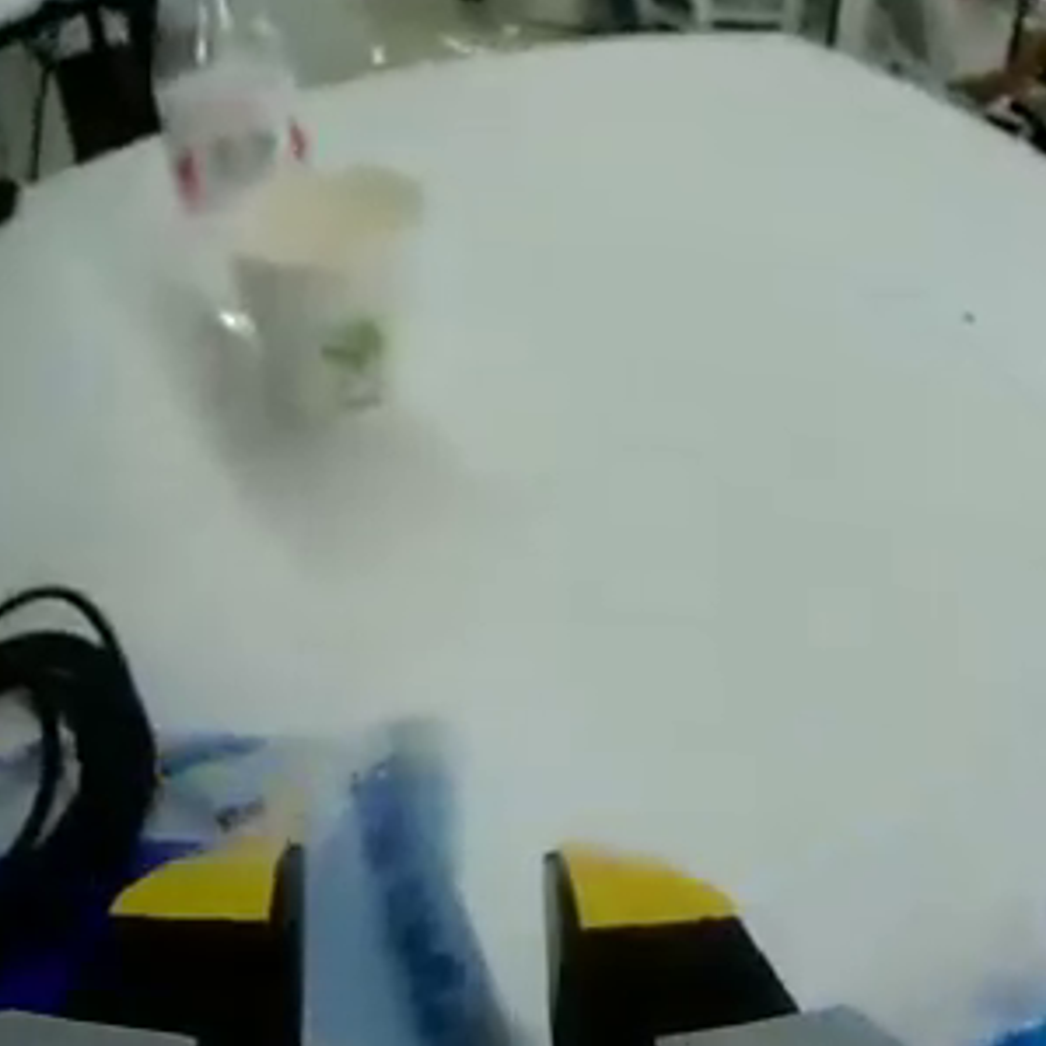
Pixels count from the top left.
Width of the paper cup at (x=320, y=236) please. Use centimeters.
5
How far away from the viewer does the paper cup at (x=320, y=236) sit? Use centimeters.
22
